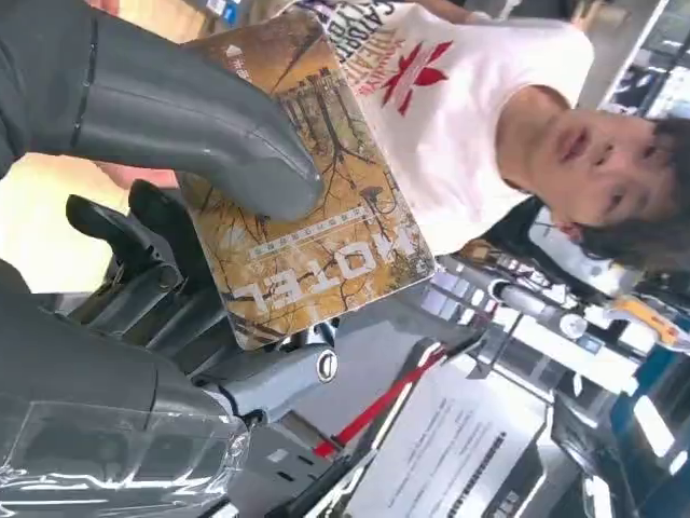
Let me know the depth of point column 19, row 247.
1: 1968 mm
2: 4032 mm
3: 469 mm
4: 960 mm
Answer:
3: 469 mm
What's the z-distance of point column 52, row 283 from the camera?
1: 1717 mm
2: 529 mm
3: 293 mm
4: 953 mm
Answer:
2: 529 mm
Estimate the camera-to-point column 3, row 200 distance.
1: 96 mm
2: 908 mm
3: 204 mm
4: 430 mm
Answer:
4: 430 mm
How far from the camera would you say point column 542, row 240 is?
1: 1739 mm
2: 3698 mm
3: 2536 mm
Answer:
1: 1739 mm
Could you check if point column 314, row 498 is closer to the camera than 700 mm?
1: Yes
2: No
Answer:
2: No
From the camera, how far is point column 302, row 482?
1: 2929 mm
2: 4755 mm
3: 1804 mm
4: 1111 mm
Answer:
4: 1111 mm
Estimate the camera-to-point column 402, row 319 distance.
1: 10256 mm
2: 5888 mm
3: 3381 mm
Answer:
3: 3381 mm
